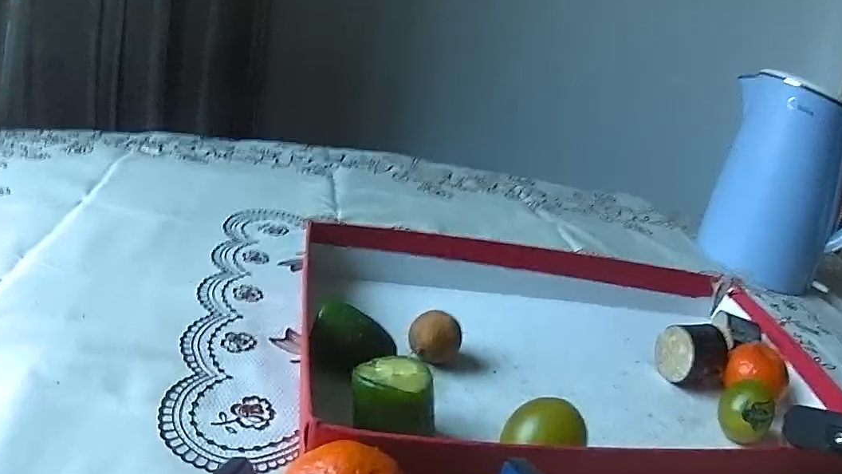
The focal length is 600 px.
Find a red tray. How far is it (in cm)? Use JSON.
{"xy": [564, 324], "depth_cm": 35.4}
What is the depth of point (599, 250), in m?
0.507
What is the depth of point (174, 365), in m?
0.257
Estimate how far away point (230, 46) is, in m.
1.162
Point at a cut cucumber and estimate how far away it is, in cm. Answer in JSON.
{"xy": [391, 389], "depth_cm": 21.7}
